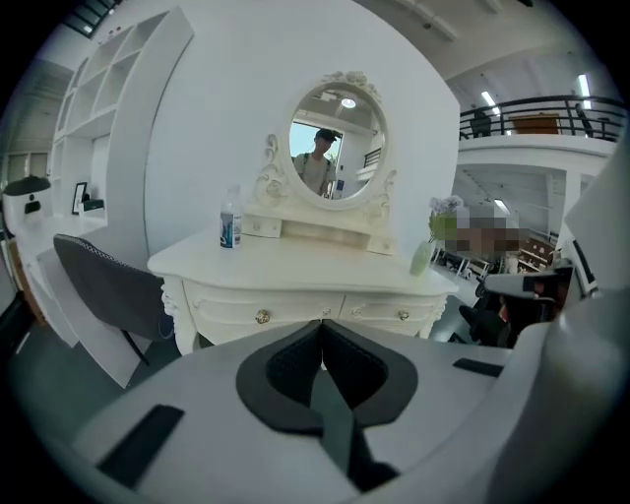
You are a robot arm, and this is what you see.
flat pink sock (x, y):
not in the image
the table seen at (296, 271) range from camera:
13.8 in
